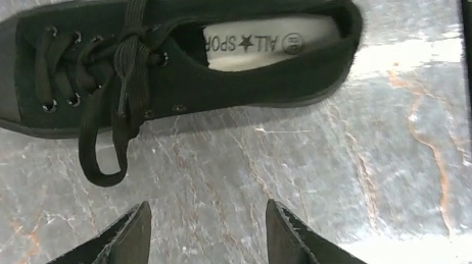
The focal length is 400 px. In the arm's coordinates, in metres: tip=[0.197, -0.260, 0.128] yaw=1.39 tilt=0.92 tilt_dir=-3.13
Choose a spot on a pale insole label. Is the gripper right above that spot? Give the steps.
Pale insole label: at (243, 45)
Spot straight below the gripper: (253, 192)
Error right in the image ≈ -0.002 m
Error up in the image ≈ 0.091 m
Image right, in the arm's axes = (cos(yaw), sin(yaw)) = (cos(1.39), sin(1.39)) = (0.180, 0.984)
Image up, in the arm's axes = (-sin(yaw), cos(yaw)) = (-0.984, 0.180)
Move = error right * image right + error up * image up = -0.002 * (0.180, 0.984) + 0.091 * (-0.984, 0.180) = (-0.090, 0.014) m
Target = tip + move = (0.197, -0.260) + (-0.090, 0.014) = (0.107, -0.246) m
Length of the move = sqrt((-0.090)^2 + 0.014^2) = 0.091 m
Lined up (within 0.02 m)? 0.091 >= 0.02, so no
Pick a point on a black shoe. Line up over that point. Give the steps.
Black shoe: at (74, 68)
Spot straight below the gripper: (253, 192)
Error right in the image ≈ -0.099 m
Error up in the image ≈ 0.076 m
Image right, in the arm's axes = (cos(yaw), sin(yaw)) = (cos(1.39), sin(1.39)) = (0.180, 0.984)
Image up, in the arm's axes = (-sin(yaw), cos(yaw)) = (-0.984, 0.180)
Move = error right * image right + error up * image up = -0.099 * (0.180, 0.984) + 0.076 * (-0.984, 0.180) = (-0.093, -0.084) m
Target = tip + move = (0.197, -0.260) + (-0.093, -0.084) = (0.104, -0.344) m
Length of the move = sqrt((-0.093)^2 + (-0.084)^2) = 0.125 m
Lined up before the move (within 0.02 m)? 0.125 >= 0.02, so no
